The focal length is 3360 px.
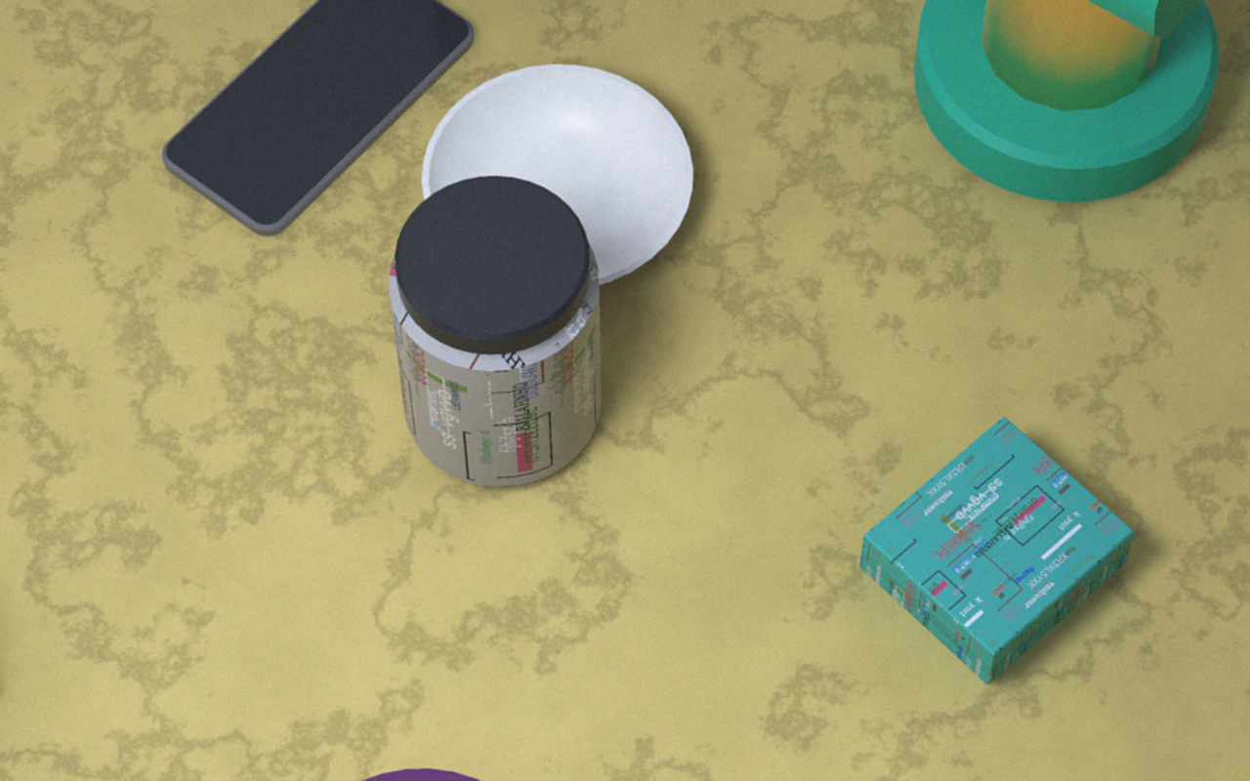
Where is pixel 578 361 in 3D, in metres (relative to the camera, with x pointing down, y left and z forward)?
(-0.012, 0.019, 1.383)

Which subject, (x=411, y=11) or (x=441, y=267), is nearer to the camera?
(x=441, y=267)

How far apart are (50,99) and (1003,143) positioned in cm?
43.8

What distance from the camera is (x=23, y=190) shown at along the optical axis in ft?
4.998

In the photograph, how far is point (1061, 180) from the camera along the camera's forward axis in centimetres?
149.9

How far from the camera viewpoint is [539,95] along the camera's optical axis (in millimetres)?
1529

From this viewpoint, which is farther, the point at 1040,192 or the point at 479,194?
the point at 1040,192

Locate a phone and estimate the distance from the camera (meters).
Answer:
[313,105], 1.536 meters

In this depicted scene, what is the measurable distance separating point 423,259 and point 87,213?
229 millimetres

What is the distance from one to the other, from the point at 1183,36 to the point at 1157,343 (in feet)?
0.480

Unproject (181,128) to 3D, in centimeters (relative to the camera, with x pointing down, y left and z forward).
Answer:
(-12.0, 20.3, 153.2)

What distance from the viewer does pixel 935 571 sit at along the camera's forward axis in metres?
1.391

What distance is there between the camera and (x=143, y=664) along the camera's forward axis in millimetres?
1405

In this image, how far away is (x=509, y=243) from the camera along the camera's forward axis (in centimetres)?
136.1

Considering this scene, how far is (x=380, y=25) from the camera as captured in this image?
155.9 centimetres

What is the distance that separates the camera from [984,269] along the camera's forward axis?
1501mm

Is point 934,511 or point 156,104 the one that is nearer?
point 934,511

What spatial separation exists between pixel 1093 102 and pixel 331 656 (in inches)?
16.51

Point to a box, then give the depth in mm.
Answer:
(995, 550), 1396 mm
